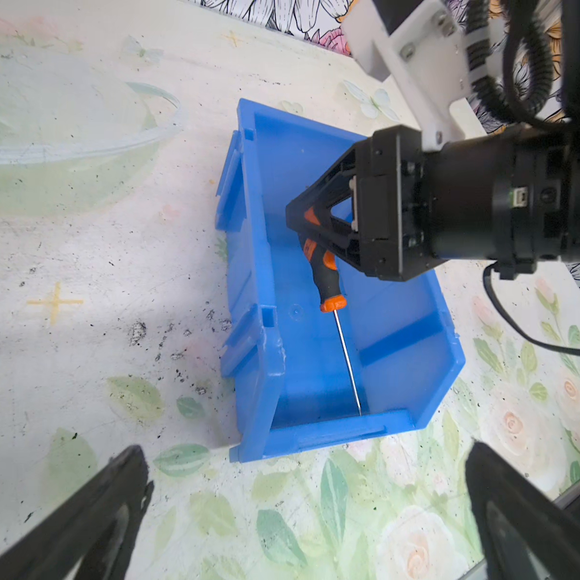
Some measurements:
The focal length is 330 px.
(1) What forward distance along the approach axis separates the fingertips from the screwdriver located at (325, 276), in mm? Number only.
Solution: 145
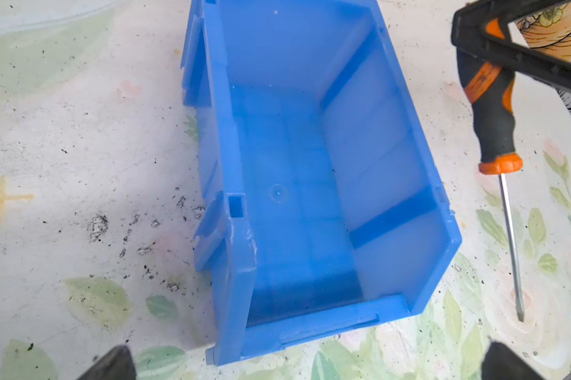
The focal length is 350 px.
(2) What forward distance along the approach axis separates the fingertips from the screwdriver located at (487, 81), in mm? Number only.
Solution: 106
